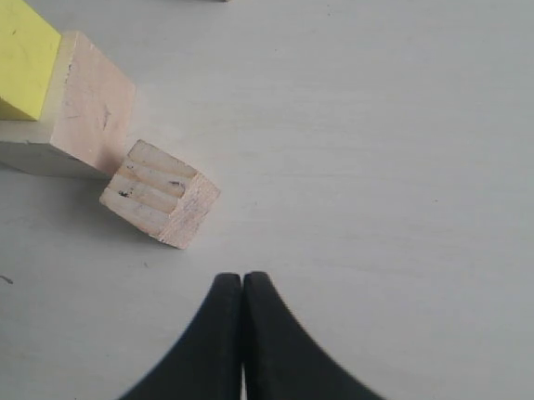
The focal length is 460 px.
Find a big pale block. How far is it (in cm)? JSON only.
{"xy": [81, 105], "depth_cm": 30.6}
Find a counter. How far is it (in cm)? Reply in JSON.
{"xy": [386, 161], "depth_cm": 30.2}
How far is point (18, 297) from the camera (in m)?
0.351
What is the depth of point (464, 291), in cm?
26.9
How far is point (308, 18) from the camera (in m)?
0.349
